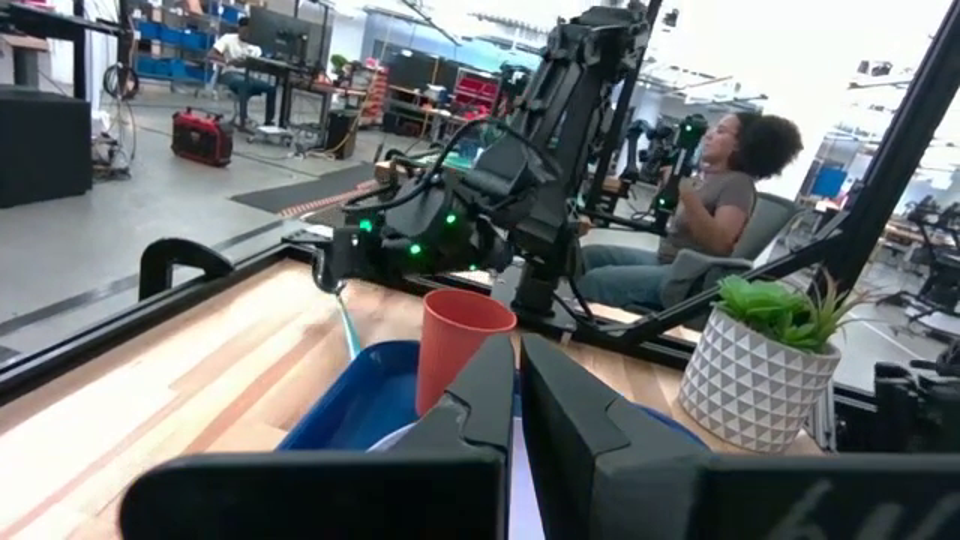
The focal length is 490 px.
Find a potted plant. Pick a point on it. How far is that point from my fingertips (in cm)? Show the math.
Where the fingertips would meet: pixel (528, 359), depth: about 11.0 cm
Potted plant: pixel (765, 360), depth: about 48.2 cm
Forward = object depth - fingertip depth = 48.2 - 11.0 = 37.2 cm
Right of the fingertips: about 27.2 cm
Down from the fingertips: about 6.7 cm
Total distance = sqrt(forward^2 + right^2 + down^2) = sqrt(37.2^2 + 27.2^2 + 6.7^2) = 46.6 cm
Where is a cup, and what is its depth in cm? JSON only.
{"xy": [477, 312], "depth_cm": 44.6}
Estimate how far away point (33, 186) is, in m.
2.642
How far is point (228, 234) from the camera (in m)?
2.899
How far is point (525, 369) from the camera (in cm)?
8.9
